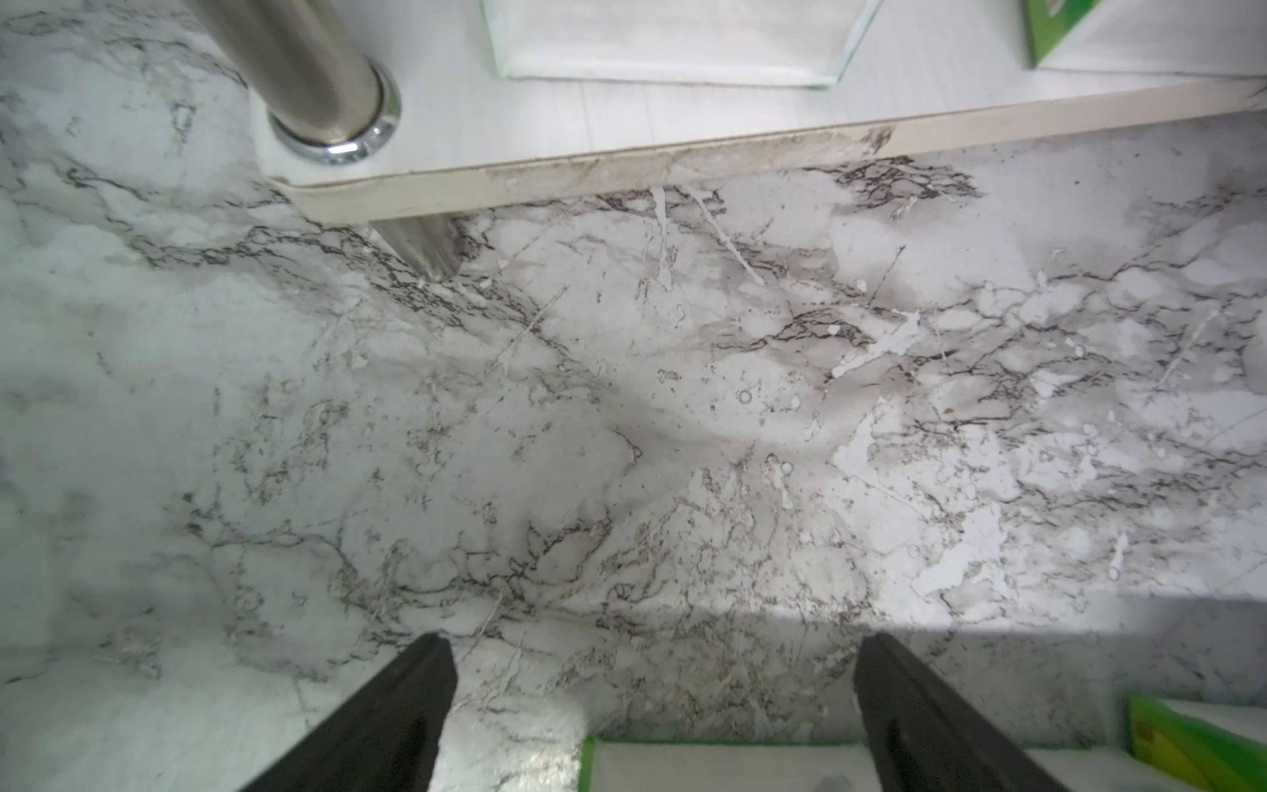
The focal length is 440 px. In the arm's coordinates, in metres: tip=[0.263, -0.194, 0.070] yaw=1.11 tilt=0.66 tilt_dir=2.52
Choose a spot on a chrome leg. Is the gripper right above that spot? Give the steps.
Chrome leg: at (420, 237)
Going straight down, the gripper lands at: (624, 588)
Gap right in the picture ~ -0.070 m
Gap up in the picture ~ 0.109 m
Picture right, in the arm's axes = (cos(yaw), sin(yaw)) = (cos(1.11), sin(1.11)) = (0.445, 0.896)
Picture up, in the arm's axes = (-sin(yaw), cos(yaw)) = (-0.896, 0.445)
Move = gap right * picture right + gap up * picture up = -0.070 * (0.445, 0.896) + 0.109 * (-0.896, 0.445) = (-0.129, -0.014) m
New position = tip + move = (0.263, -0.194) + (-0.129, -0.014) = (0.134, -0.208) m
Length of the move = sqrt((-0.129)**2 + (-0.014)**2) = 0.130 m
Lined up (within 0.02 m)? 0.130 >= 0.02, so no
